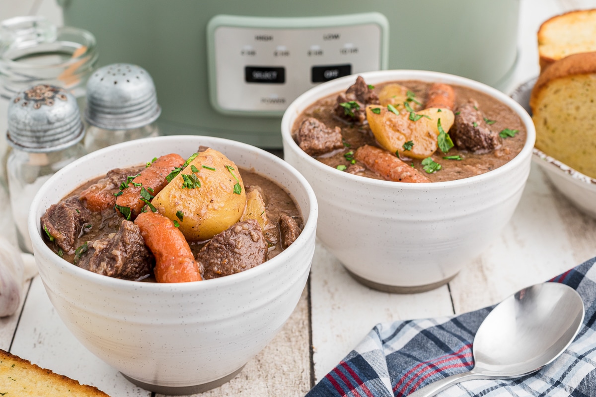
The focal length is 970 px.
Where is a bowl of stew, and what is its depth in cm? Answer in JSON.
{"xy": [408, 172], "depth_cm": 55.5}
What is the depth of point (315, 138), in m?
0.581
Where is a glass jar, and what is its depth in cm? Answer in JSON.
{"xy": [39, 146], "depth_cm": 60.7}
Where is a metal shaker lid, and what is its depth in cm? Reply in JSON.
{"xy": [121, 98], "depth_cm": 63.2}
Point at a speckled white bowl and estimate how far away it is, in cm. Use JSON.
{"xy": [408, 211], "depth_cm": 55.0}
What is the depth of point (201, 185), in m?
0.508
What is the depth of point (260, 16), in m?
0.655
